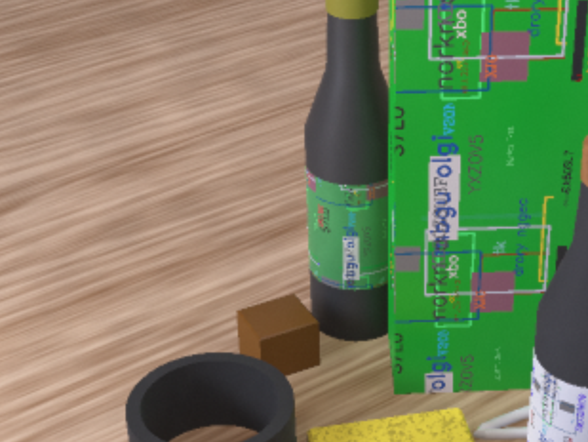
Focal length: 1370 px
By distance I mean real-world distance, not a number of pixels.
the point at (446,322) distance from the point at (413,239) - 2.4 inches.
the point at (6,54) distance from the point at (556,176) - 26.1 inches.
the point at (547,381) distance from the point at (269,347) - 8.6 inches.
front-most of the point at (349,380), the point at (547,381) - The point at (547,381).
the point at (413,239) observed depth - 30.3 inches.
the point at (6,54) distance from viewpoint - 49.7 inches.
